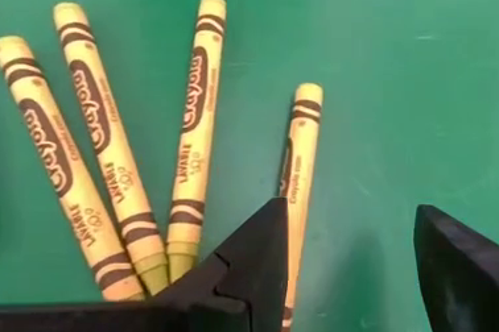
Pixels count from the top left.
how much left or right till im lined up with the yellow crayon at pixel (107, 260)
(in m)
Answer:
Left 0.06 m.
